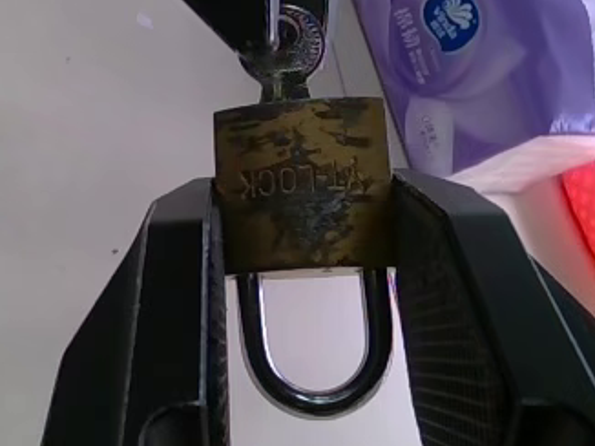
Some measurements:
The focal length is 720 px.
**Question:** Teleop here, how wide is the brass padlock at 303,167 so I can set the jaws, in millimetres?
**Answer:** Roughly 23mm.

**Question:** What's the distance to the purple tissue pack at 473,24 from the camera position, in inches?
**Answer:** Roughly 10.3in.

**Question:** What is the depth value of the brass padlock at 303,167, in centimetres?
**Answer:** Roughly 9.6cm.

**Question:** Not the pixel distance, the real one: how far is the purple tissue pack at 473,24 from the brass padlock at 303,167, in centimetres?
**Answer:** Roughly 19.4cm.

